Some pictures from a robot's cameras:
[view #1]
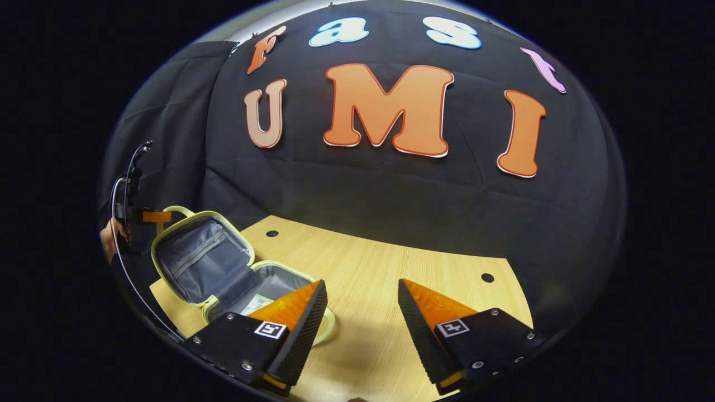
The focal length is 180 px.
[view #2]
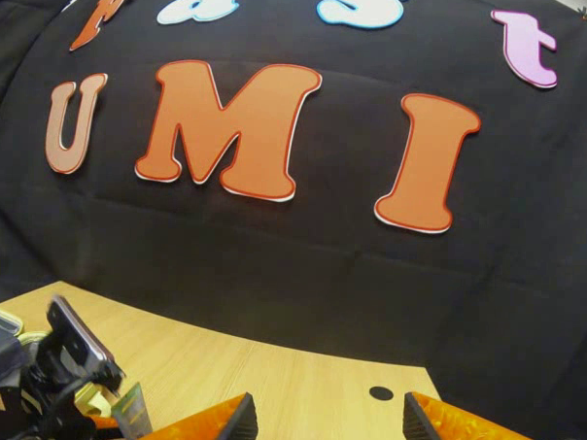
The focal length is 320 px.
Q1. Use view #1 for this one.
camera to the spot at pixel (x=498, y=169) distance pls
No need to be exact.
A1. Around 389 mm

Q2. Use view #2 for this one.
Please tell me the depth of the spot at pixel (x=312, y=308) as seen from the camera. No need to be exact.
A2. Around 643 mm

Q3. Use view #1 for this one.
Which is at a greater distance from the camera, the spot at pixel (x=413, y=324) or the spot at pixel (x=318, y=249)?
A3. The spot at pixel (x=318, y=249)

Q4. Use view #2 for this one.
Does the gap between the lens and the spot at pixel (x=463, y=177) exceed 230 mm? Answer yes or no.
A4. Yes

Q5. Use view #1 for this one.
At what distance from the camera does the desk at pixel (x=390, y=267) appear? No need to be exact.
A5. Around 544 mm

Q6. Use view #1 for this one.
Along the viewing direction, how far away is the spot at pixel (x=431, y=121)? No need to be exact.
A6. Around 391 mm

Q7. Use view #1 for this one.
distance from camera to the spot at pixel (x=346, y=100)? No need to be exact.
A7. Around 422 mm

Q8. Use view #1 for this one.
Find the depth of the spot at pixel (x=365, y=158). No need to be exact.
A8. Around 504 mm

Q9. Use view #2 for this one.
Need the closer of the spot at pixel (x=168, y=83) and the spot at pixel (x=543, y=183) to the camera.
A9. The spot at pixel (x=543, y=183)

